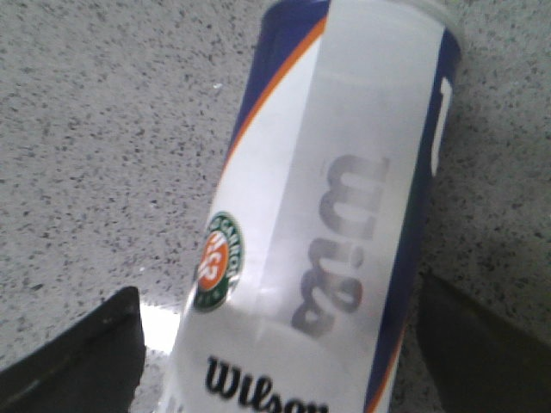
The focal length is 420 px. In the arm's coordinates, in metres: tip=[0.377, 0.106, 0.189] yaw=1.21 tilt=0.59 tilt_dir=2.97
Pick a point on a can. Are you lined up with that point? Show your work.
Can: pixel (291, 329)
Spot straight below the gripper: (283, 312)
Gap right in the picture ≈ 0.001 m
Gap up in the picture ≈ -0.004 m
Picture right, in the arm's axes = (cos(yaw), sin(yaw)) = (cos(1.21), sin(1.21)) = (0.353, 0.936)
Picture up, in the arm's axes = (-sin(yaw), cos(yaw)) = (-0.936, 0.353)
Move = gap right × picture right + gap up × picture up = 0.001 × (0.353, 0.936) + (-0.004) × (-0.936, 0.353) = (0.004, 0.000) m
Target = tip + move = (0.377, 0.106) + (0.004, 0.000) = (0.381, 0.106) m
Distance to move = √(0.004² + 0.000²) = 0.004 m
Lined up (within 0.02 m)? 0.004 < 0.02, so yes
